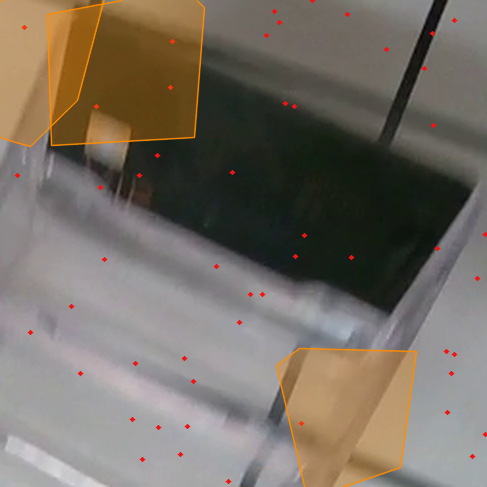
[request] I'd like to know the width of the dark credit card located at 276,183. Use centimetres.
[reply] 3.6
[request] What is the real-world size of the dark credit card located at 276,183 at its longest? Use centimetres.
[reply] 9.3
